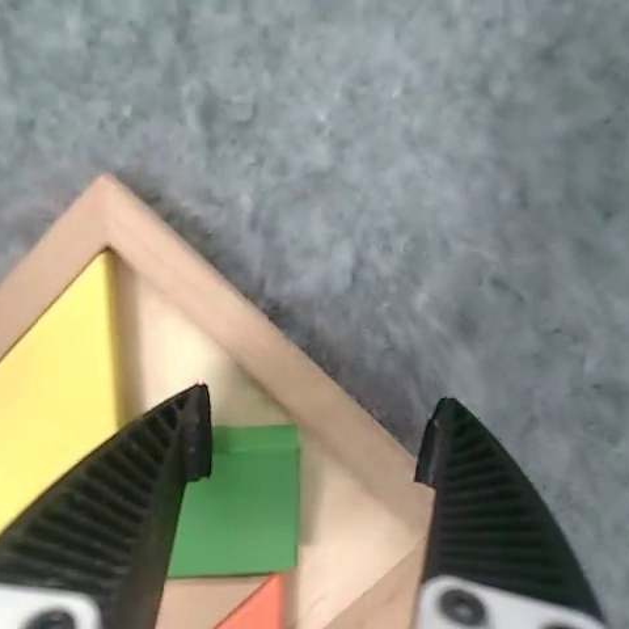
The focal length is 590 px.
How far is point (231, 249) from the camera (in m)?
0.13
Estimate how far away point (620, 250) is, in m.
0.13
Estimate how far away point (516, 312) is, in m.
0.13
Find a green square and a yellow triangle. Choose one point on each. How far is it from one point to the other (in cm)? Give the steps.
Green square: at (240, 514), depth ≈ 12.8 cm
Yellow triangle: at (45, 406), depth ≈ 12.6 cm
Gap in the image plane ≈ 4.7 cm
Depth gap = 12.8 − 12.6 = 0.2 cm
Straight-line distance = √(gap in the image plane² + depth gap²) = √(4.7² + 0.2²) = 4.7 cm
